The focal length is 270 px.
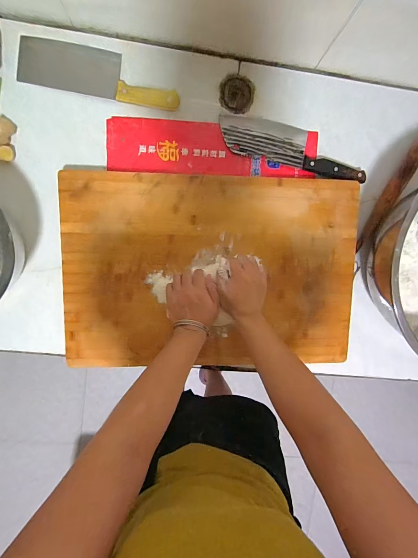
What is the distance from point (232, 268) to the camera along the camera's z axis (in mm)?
475

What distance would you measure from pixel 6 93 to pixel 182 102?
1.026 ft

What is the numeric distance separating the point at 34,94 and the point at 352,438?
0.724 metres

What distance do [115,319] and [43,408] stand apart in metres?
1.228

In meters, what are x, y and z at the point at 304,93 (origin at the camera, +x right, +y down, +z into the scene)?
(0.186, -0.362, 0.535)

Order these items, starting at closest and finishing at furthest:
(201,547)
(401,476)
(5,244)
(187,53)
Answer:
(201,547)
(5,244)
(187,53)
(401,476)

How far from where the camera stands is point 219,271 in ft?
1.557

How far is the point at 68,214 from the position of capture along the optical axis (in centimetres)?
49.9

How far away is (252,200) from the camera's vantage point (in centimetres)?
52.0

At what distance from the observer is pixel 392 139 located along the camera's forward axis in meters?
0.567

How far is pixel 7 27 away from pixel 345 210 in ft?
2.280

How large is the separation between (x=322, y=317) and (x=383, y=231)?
199 mm

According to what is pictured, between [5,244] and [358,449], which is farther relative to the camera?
[5,244]

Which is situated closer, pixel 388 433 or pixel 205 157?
pixel 205 157

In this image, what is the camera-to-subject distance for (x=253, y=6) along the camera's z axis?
475mm

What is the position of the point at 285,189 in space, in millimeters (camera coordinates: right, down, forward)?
(146, -172, 525)

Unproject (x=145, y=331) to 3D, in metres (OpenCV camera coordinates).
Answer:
(-0.125, 0.103, 0.540)

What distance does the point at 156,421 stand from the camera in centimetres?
35.2

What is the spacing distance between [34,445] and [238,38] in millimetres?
1807

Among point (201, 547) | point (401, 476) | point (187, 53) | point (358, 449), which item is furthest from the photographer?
point (401, 476)

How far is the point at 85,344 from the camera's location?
538 millimetres

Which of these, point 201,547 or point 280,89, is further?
point 280,89

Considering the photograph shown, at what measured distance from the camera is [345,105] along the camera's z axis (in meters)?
0.551
